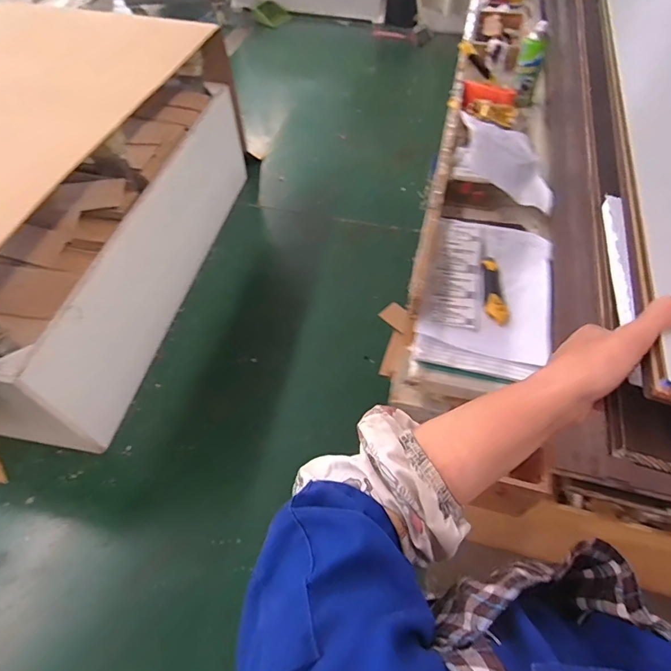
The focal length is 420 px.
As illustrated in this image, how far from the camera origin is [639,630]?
26.5 centimetres

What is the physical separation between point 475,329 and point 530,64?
832 millimetres

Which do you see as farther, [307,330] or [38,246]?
[307,330]

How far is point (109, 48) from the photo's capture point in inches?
70.34

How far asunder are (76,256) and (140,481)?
785mm

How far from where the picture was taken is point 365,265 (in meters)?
1.987

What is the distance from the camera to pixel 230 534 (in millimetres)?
1330

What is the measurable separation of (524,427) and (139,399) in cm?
158.0

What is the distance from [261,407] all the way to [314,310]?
0.522m

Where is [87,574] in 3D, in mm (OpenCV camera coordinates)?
(-765, 740, 1343)

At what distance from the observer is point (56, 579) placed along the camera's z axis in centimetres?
131.9

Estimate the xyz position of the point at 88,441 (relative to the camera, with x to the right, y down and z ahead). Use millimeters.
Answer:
(-788, 337, 1380)

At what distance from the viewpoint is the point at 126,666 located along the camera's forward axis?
4.177ft

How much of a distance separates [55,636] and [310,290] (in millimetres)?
1504

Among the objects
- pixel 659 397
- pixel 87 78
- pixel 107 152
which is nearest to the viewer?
pixel 659 397

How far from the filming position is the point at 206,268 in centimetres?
196.7

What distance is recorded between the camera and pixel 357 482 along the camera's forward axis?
30.7cm

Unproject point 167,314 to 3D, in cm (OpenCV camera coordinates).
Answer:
(-68.8, -8.7, 175.9)

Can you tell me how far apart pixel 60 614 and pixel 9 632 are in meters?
0.123

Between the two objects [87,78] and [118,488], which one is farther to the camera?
[87,78]

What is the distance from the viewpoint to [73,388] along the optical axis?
1.292 metres

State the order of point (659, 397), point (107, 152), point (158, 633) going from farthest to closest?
point (107, 152) → point (158, 633) → point (659, 397)

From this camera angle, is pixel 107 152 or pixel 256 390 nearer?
pixel 107 152
